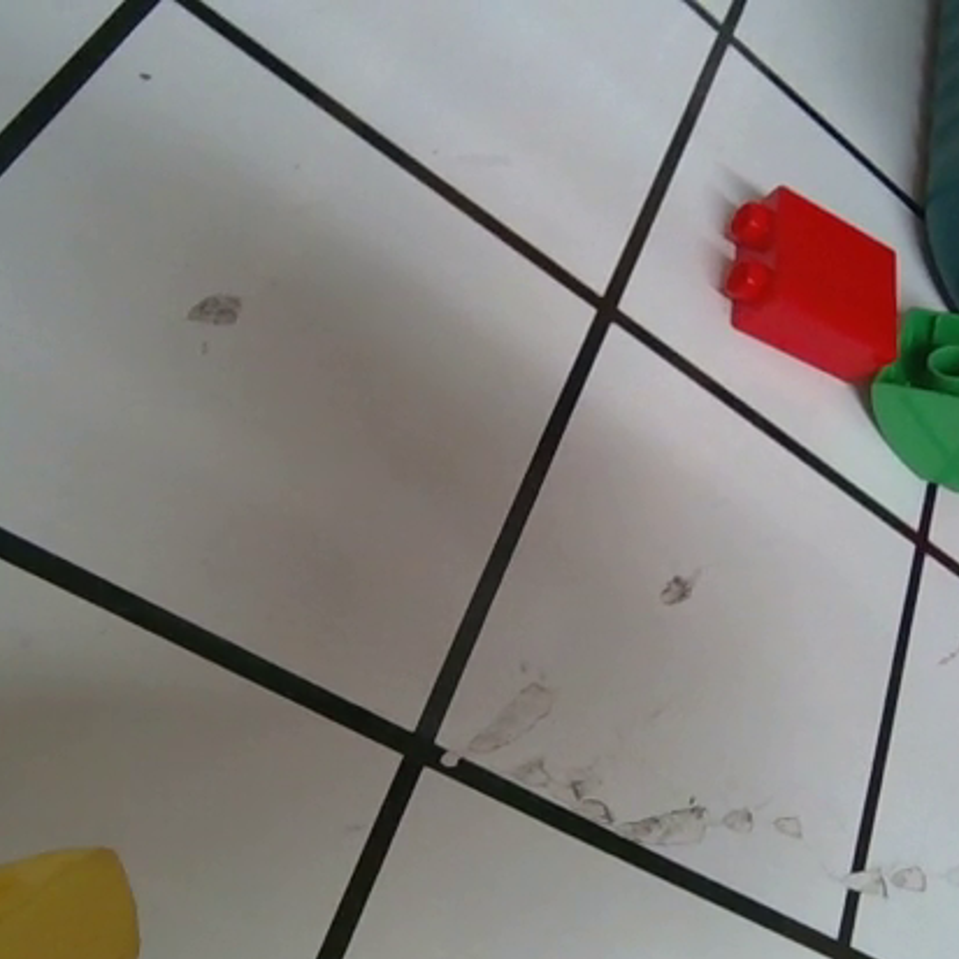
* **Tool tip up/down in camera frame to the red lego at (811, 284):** Up
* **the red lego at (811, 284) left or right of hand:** Right
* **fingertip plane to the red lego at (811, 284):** 14.4 centimeters
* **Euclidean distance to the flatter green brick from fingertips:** 16.3 centimeters
